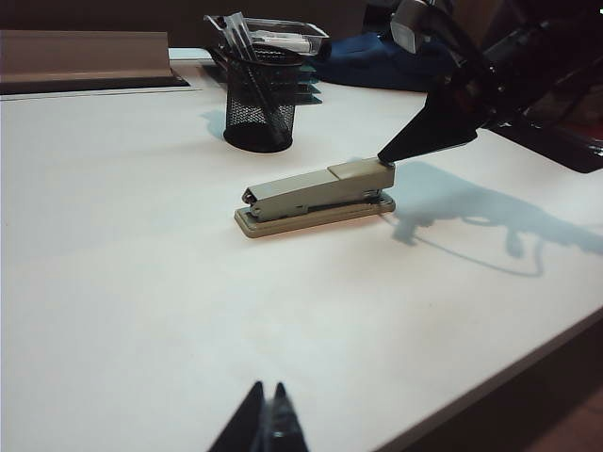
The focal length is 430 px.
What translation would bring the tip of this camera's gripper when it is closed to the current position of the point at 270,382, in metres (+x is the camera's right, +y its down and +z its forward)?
(-0.013, 0.051, 0.150)

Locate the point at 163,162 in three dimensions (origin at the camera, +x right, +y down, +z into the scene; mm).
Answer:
(-149, -66, 437)

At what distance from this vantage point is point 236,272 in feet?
1.038

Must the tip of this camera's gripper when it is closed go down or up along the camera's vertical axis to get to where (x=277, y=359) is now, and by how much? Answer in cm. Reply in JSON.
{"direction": "down", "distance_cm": 4.2}

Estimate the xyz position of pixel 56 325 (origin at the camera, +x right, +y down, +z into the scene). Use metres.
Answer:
(-0.152, 0.059, 0.257)

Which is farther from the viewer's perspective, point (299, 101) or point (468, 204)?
point (299, 101)

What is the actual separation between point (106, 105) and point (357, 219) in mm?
357

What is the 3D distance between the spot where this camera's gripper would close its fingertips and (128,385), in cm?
16.9

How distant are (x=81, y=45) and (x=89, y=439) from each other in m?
0.582

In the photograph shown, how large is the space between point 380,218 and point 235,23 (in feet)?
0.888

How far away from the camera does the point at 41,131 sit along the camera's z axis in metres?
0.456

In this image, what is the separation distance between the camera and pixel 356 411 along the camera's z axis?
0.778ft

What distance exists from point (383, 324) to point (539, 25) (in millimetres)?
259

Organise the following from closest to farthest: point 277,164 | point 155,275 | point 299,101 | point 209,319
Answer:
1. point 209,319
2. point 155,275
3. point 277,164
4. point 299,101

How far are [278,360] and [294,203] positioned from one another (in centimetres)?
14.7

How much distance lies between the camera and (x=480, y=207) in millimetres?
451

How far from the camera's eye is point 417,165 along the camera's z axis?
0.518 metres

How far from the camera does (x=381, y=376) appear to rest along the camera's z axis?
0.848ft

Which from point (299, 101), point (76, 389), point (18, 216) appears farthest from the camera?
point (299, 101)

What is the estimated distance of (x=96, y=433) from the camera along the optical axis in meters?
0.208

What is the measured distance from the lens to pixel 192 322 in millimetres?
273

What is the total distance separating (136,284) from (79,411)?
0.093 meters

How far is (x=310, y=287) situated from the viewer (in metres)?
0.314

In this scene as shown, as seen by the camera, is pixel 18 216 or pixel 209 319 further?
pixel 18 216

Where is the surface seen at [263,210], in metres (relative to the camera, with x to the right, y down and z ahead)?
(-0.038, -0.014, 0.353)

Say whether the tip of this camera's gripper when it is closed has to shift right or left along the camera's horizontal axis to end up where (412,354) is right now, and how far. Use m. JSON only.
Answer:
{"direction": "right", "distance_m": 0.075}

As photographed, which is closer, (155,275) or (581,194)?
(155,275)
